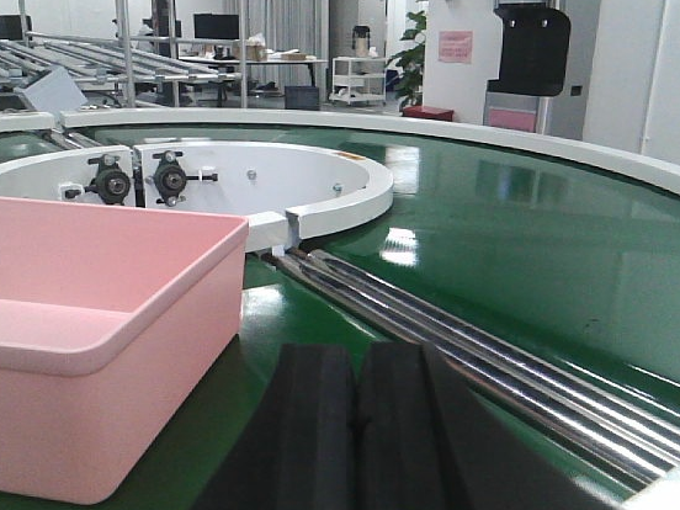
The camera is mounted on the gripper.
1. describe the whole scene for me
A pink open container sits at the left on a glossy green surface, with dark gripper fingers at the bottom of the view. Metal rails run across the surface, and a curved white rim with two dark round fittings is behind the container. Further back is a room with metal tubing, a white cart, a plant and monitors.
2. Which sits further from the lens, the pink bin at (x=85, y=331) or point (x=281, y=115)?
point (x=281, y=115)
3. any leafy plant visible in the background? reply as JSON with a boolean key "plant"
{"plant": true}
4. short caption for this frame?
Pink container on glossy green surface
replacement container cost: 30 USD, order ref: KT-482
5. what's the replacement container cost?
The replacement container costs 30 USD.
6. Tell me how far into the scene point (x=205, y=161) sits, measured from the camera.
115.7 cm
